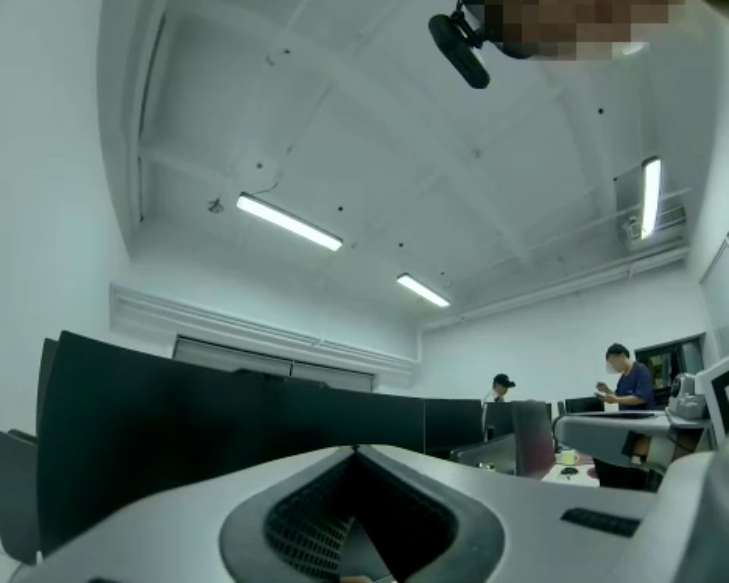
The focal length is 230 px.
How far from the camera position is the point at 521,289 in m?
3.679

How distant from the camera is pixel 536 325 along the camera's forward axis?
334.5 cm

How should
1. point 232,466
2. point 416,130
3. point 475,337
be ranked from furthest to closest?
point 475,337
point 416,130
point 232,466

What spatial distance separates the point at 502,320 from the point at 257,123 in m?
4.448

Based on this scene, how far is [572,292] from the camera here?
10.179 feet

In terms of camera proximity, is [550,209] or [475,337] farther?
[475,337]

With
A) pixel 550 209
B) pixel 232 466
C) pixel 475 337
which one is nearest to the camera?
pixel 232 466

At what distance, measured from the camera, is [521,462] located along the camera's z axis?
1.798 ft

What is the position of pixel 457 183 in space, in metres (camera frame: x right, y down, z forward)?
(1.030, -1.240, 2.508)

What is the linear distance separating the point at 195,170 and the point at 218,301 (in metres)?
1.599

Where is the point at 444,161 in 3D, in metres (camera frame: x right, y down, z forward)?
(0.830, -1.383, 2.316)

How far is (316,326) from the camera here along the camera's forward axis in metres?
3.538

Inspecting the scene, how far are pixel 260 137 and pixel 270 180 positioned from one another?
497mm

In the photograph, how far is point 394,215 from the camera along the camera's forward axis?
117.19 inches

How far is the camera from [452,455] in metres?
0.721

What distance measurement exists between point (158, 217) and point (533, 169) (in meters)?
4.737

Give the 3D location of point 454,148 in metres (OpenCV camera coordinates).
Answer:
(0.894, -1.466, 2.192)

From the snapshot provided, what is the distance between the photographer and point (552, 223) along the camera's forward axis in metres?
2.792

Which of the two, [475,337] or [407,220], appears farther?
[475,337]

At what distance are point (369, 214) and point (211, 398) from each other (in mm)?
2972

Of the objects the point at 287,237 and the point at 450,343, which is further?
the point at 450,343

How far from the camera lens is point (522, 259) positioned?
343.5 cm

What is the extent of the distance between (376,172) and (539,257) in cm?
289.5
